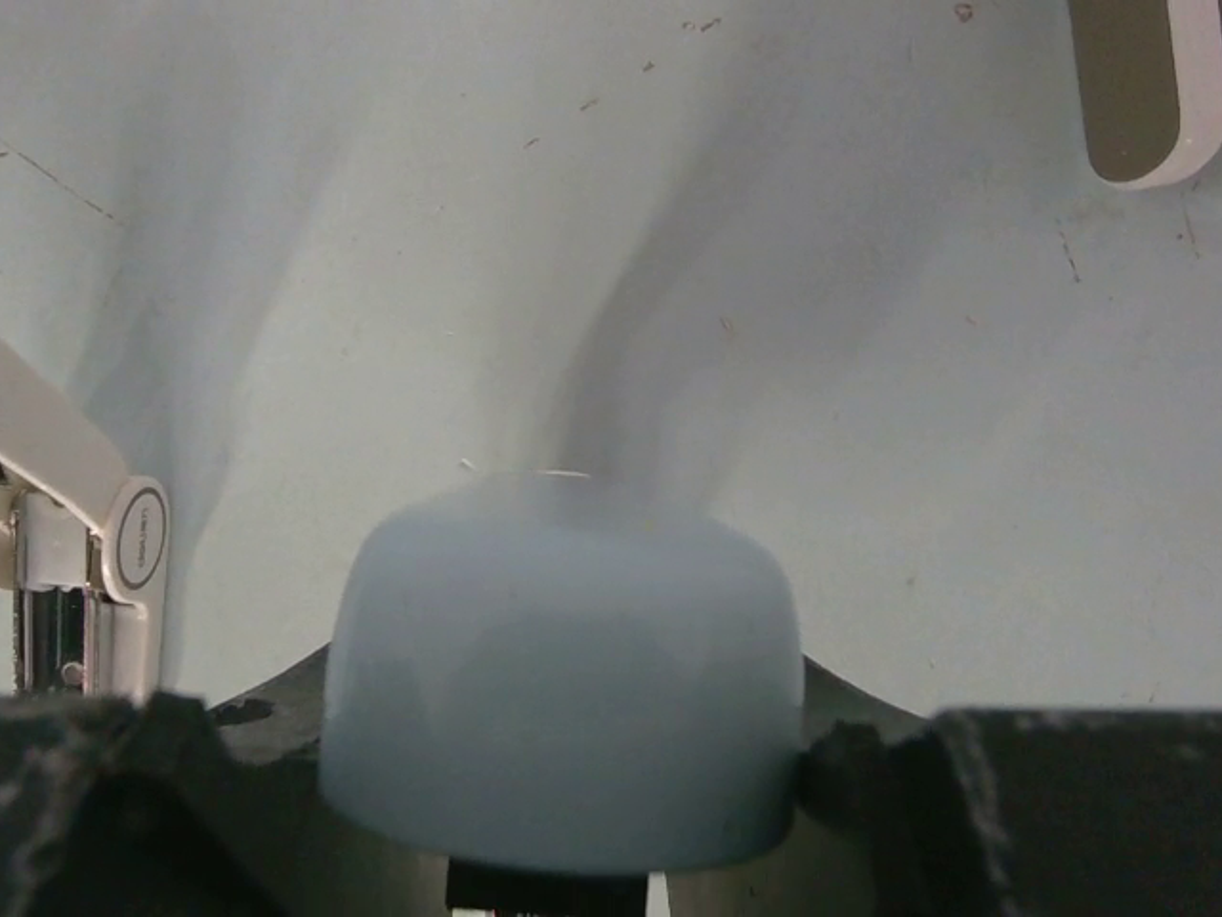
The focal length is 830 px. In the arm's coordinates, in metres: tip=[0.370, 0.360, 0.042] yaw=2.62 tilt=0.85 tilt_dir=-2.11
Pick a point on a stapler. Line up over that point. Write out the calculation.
Stapler: at (1198, 67)
Spot straight below the gripper: (556, 558)
Error right in the picture ~ 0.124 m
Error up in the picture ~ 0.091 m
Picture right, in the arm's axes = (cos(yaw), sin(yaw)) = (cos(2.62), sin(2.62)) = (-0.867, 0.498)
Picture up, in the arm's axes = (-sin(yaw), cos(yaw)) = (-0.498, -0.867)
Move = error right * picture right + error up * picture up = 0.124 * (-0.867, 0.498) + 0.091 * (-0.498, -0.867) = (-0.153, -0.017) m
Target = tip + move = (0.370, 0.360) + (-0.153, -0.017) = (0.217, 0.343) m
Distance to move = sqrt((-0.153)**2 + (-0.017)**2) = 0.154 m
Lined up to begin with (within 0.02 m)? 0.154 >= 0.02, so no
